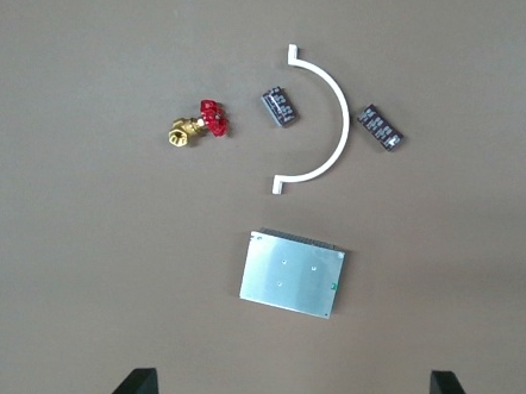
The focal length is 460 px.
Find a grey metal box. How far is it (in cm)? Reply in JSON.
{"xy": [290, 270], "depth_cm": 63.5}
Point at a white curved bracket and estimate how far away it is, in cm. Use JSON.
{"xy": [293, 61], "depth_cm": 60.4}
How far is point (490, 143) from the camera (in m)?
0.625
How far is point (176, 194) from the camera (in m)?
0.667
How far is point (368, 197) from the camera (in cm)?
64.9
